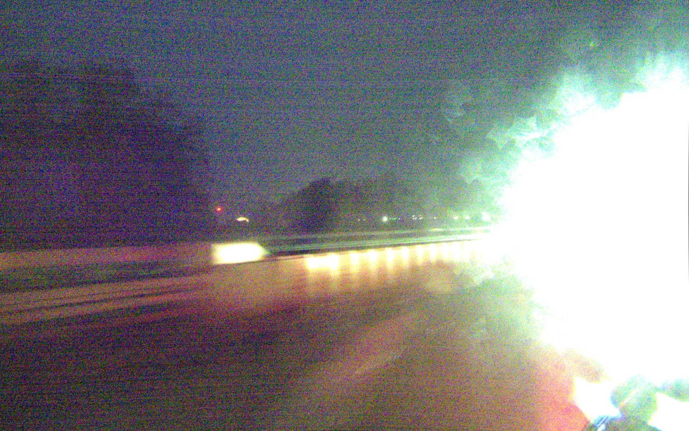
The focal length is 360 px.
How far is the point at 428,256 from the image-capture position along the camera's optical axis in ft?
26.5

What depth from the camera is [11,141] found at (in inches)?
810

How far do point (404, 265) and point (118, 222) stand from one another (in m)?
27.5

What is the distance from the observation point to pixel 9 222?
70.8ft

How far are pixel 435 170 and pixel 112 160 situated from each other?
37529 millimetres

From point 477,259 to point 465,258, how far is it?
0.27m

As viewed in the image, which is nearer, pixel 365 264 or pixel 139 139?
pixel 365 264

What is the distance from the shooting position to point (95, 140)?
31062 millimetres

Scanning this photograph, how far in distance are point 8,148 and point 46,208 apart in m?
3.52

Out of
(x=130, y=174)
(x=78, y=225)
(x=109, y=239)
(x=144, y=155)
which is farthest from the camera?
(x=144, y=155)

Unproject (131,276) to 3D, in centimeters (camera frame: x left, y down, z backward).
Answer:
(364, 109, -622)

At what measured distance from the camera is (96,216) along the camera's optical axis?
2380cm

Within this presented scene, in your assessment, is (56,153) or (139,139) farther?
(139,139)

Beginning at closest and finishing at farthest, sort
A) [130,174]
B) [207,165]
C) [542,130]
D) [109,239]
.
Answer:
[542,130] → [109,239] → [130,174] → [207,165]

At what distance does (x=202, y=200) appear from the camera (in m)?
47.8

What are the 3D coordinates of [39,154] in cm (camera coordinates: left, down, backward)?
(1744, -317, -2069)

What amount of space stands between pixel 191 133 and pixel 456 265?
146 feet

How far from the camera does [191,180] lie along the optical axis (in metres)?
53.4

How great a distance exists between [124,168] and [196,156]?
20685 mm

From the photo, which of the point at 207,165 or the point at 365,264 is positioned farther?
the point at 207,165

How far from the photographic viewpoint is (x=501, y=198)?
41.7ft

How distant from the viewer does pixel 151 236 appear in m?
49.3

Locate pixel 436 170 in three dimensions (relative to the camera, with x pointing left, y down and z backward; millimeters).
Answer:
(-651, -268, -2401)
